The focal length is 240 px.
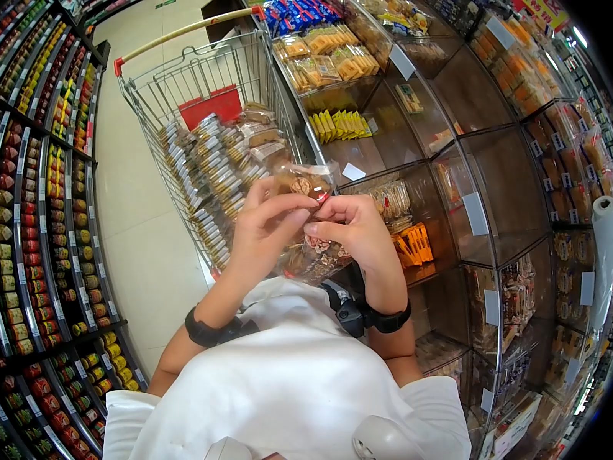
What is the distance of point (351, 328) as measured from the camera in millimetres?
302

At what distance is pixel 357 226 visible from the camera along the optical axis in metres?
0.229

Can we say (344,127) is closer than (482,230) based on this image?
No

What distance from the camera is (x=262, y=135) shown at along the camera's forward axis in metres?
0.690

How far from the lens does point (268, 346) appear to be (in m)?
0.231

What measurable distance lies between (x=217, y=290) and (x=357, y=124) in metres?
0.738

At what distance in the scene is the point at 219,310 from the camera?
24.3cm

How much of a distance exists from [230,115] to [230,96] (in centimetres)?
9.4

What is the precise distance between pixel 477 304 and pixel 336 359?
0.555 metres

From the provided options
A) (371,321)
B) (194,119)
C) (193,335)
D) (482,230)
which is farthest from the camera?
(194,119)

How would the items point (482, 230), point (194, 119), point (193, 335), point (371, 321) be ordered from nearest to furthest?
1. point (193, 335)
2. point (371, 321)
3. point (482, 230)
4. point (194, 119)

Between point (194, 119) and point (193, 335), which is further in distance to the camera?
point (194, 119)

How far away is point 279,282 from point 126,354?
138.8cm

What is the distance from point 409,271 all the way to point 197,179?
0.735 m

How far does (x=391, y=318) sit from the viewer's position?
27.7cm

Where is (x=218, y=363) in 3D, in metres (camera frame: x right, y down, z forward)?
(-0.084, 0.133, 0.195)

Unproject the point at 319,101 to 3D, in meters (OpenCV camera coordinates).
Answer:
(0.052, -0.440, 0.724)

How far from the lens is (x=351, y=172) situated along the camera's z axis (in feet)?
2.583

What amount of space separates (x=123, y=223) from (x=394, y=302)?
181.3cm

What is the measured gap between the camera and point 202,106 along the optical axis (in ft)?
2.325

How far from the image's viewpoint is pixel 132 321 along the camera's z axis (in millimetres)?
1161

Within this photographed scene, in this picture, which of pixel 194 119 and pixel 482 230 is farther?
pixel 194 119

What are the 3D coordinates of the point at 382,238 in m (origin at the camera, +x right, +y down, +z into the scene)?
(0.079, 0.008, 0.236)
